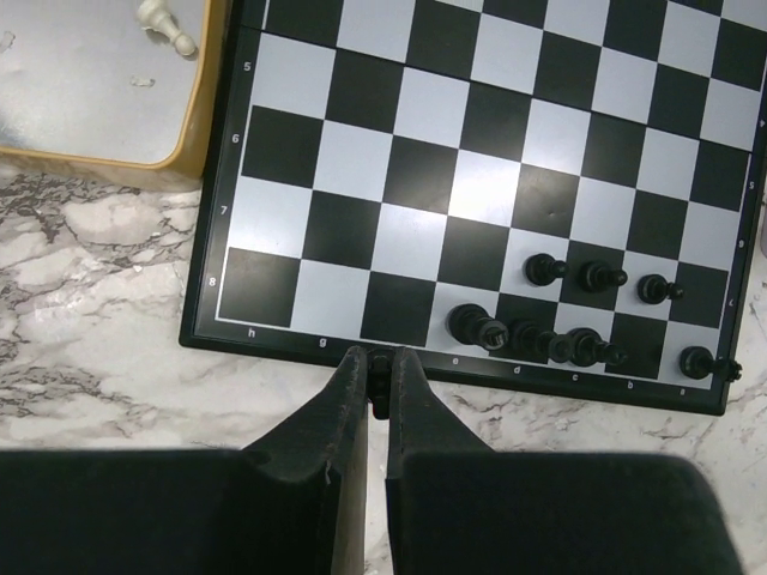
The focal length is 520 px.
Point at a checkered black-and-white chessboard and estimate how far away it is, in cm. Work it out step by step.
Pixel: (454, 137)
Edge pixels: (215, 136), (757, 209)
Apparent span = sqrt((757 - 215)^2 + (209 - 136)^2) = 547 px
Real span ≈ 27.6 cm
Distance = focal length * real span / apparent span = 520 * 27.6 / 547 = 26.2 cm
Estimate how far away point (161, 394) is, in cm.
24.1
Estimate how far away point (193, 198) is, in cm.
23.9
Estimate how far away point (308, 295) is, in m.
0.234
